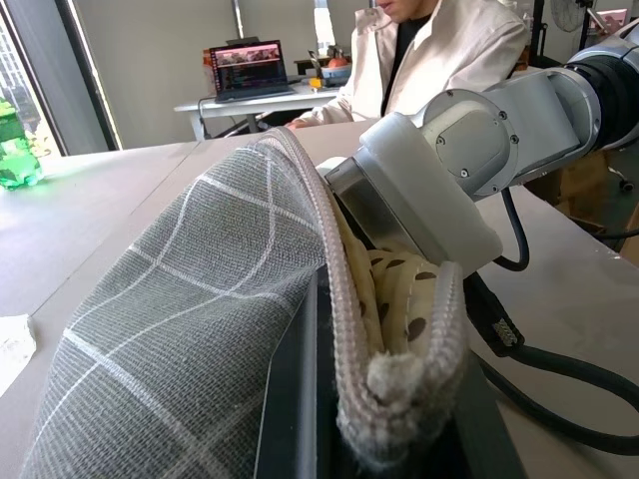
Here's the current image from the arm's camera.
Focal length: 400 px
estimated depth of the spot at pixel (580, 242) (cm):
26.7
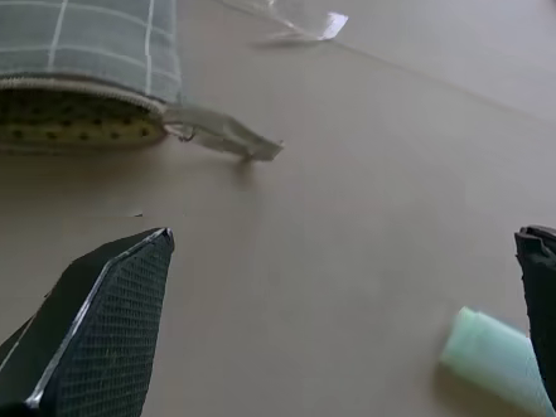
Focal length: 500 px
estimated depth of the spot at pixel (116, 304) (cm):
7.5
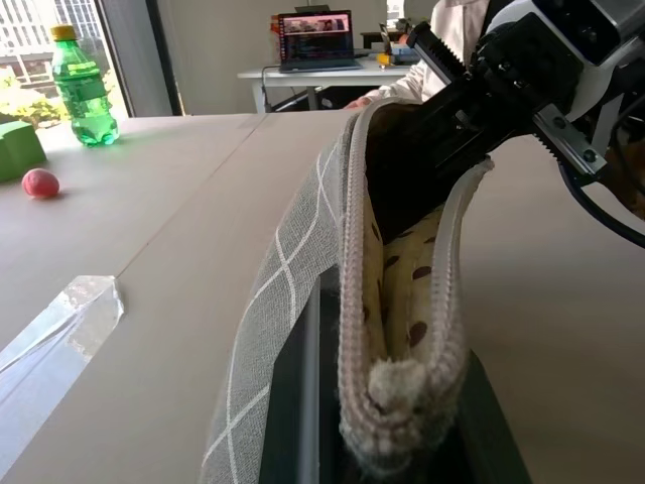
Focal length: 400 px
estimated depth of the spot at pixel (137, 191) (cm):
43.3
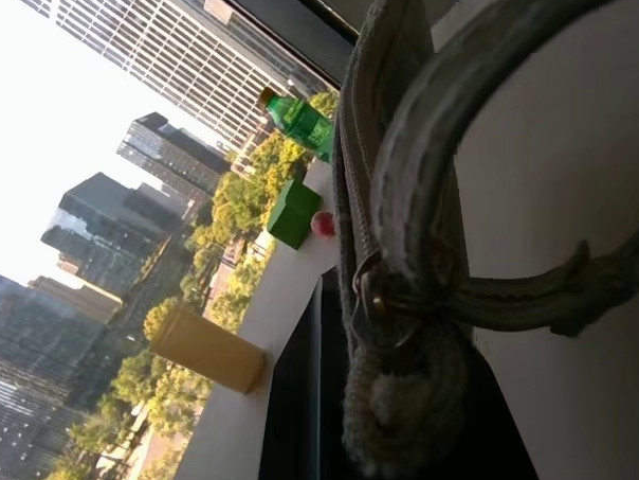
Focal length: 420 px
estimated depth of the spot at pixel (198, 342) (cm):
47.7
